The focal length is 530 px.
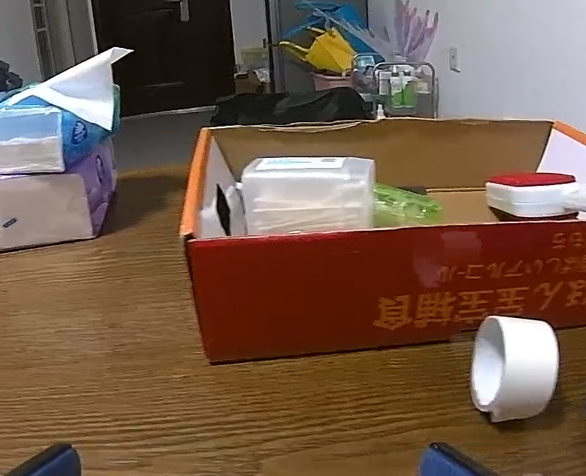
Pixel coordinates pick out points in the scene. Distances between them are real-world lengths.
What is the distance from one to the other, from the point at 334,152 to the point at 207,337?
0.814 ft

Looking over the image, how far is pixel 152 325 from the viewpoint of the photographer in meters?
0.302

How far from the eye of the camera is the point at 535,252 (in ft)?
0.831

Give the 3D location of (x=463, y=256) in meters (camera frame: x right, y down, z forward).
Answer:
(0.082, 0.007, 0.249)

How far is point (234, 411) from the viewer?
0.235 meters

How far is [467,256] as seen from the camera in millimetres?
250

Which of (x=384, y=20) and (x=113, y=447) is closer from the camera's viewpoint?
(x=113, y=447)

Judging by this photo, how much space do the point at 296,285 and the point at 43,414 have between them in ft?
0.460

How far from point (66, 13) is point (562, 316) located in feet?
13.523

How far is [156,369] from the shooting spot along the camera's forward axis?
26.4 cm

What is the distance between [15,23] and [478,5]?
2.488 metres

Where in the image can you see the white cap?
(514,369)

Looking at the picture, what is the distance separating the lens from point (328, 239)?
0.237m

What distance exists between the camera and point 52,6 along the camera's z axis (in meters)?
3.402

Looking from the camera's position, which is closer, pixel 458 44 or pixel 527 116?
pixel 527 116

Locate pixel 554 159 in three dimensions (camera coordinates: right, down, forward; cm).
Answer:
(24.5, -8.1, 45.9)

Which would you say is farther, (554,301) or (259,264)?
(554,301)

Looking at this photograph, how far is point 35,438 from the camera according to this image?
218mm
